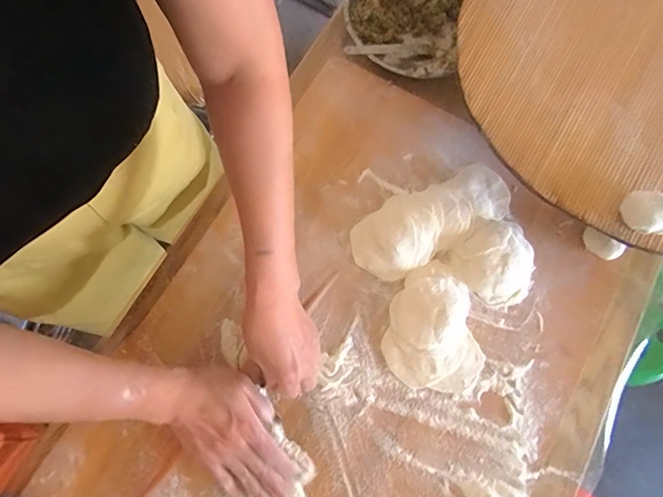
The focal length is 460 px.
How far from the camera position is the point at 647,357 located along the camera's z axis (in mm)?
914

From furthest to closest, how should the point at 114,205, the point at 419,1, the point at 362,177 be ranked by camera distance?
the point at 419,1 → the point at 362,177 → the point at 114,205

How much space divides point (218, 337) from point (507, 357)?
0.359 meters

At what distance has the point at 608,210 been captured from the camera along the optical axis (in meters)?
0.512

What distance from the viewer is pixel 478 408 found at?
0.555m

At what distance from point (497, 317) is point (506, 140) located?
0.716ft

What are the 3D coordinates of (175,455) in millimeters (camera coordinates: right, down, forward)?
(-180, 239, 533)

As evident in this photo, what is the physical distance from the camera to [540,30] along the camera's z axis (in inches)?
22.46

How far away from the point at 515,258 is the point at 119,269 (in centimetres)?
57.3

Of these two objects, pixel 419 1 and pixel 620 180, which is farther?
pixel 419 1

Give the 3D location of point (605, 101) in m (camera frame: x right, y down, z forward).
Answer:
(0.330, -0.176, 0.556)

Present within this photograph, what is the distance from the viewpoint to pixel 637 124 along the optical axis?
0.551m

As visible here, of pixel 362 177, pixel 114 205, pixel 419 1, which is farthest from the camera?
pixel 419 1

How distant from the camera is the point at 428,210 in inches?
23.19

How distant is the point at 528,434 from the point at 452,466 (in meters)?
0.098

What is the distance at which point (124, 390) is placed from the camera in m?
0.440

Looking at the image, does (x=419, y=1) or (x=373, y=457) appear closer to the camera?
(x=373, y=457)

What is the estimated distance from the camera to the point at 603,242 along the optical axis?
586 mm

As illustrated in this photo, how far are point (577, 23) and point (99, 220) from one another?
0.621 meters

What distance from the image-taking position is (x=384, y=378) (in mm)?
562

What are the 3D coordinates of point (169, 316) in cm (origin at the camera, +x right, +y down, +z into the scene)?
(-20.2, 8.4, 57.6)

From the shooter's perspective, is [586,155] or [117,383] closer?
[117,383]

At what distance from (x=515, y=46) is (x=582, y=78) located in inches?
3.59
